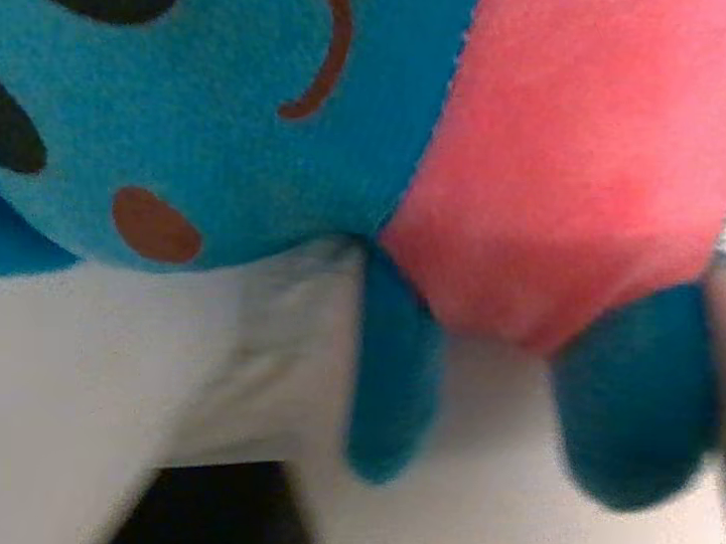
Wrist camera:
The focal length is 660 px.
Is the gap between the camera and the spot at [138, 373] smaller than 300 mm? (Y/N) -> Y
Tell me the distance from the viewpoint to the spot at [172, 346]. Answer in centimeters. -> 15.0 cm
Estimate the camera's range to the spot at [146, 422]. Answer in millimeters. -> 148 mm
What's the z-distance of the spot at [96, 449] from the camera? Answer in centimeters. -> 14.7 cm
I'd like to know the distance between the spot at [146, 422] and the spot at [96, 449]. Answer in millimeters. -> 11 mm
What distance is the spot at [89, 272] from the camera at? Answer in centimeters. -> 15.3 cm
